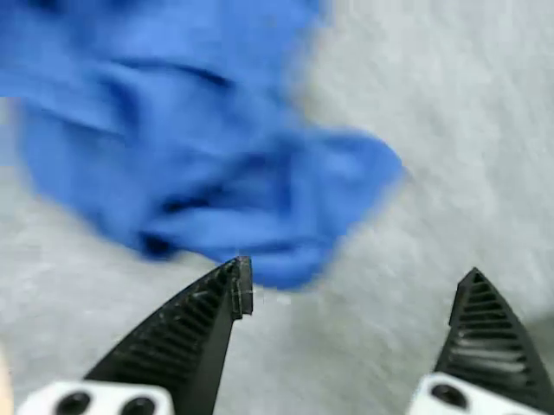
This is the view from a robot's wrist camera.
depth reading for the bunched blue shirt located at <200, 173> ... 22.4 cm
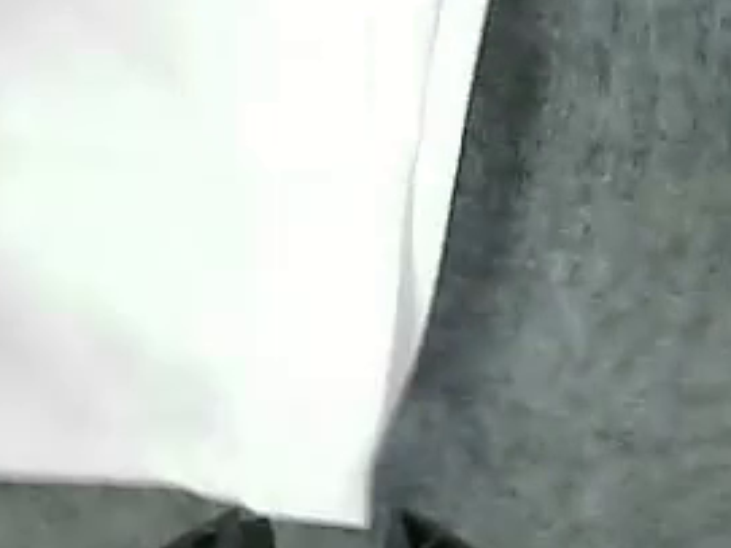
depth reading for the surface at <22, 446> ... 20.7 cm
